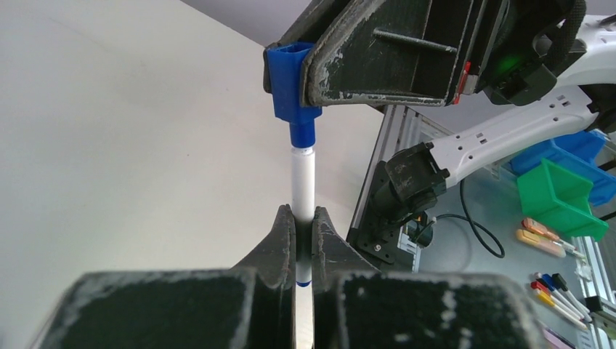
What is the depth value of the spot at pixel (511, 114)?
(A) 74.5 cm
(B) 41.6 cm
B
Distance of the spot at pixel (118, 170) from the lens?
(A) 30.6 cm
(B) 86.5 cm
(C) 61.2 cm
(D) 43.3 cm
D
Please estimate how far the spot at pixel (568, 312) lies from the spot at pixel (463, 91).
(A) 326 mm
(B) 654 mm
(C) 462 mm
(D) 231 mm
B
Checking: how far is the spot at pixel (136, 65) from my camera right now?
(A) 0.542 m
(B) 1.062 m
A
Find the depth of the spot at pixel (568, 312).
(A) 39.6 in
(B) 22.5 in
B
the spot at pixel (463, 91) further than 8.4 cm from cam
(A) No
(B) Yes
B
